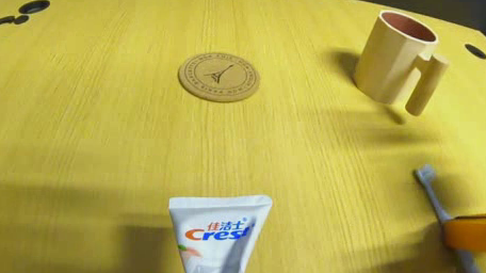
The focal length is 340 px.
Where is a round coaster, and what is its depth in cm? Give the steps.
Location: (217, 75)
Opposite edges: (179, 77), (258, 77)
Apparent span = 258 − 179 = 79 px
Actual span ≈ 9.1 cm
Distance = focal length × actual span ÷ apparent span = 340 × 9.1 ÷ 79 = 39.2 cm
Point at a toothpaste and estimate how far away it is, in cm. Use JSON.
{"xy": [217, 222], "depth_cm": 13.3}
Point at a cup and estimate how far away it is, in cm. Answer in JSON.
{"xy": [403, 41], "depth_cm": 31.5}
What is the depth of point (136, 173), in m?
0.280
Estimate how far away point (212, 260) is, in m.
0.129
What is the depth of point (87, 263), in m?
0.220
